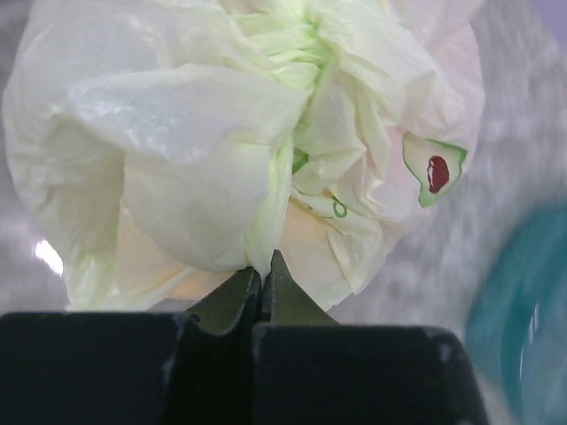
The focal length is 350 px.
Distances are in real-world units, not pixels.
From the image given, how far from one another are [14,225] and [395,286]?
0.970ft

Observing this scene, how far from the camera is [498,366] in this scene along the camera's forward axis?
0.260 m

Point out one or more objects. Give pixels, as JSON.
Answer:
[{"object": "bag", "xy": [177, 133]}]

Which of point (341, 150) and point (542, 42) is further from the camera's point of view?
point (542, 42)

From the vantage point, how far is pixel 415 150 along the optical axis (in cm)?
17.2

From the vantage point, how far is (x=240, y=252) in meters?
0.139

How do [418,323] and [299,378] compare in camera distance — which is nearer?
[299,378]

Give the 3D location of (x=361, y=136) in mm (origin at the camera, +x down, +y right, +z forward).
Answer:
(-36, 36, 159)

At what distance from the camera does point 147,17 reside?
0.137m

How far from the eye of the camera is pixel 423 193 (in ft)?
0.586

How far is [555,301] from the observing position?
25.0 centimetres

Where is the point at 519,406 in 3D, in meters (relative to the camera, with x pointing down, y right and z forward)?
(0.136, 0.168, 0.243)

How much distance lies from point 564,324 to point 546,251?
0.175ft

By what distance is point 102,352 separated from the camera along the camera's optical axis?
0.031 metres

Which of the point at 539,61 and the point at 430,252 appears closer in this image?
the point at 430,252

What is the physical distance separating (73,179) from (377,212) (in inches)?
5.35

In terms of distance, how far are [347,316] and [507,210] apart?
0.639 feet

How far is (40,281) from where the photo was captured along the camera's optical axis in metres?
0.233
